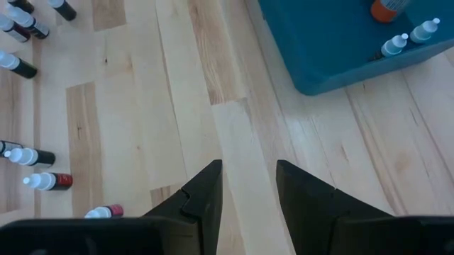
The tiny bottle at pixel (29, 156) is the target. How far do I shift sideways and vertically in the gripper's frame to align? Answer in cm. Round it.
To line the gripper up with the tiny bottle at pixel (29, 156) in its own frame, it should move 22 centimetres left and 6 centimetres down.
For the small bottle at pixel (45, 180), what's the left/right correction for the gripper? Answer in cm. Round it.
I need to move sideways to line up with the small bottle at pixel (45, 180), and the move is 19 centimetres left.
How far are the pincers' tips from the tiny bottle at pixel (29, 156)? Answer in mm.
The tiny bottle at pixel (29, 156) lies roughly 253 millimetres from the fingertips.
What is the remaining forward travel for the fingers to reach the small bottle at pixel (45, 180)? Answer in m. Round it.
The remaining forward travel before the fingers are even with the small bottle at pixel (45, 180) is 0.10 metres.
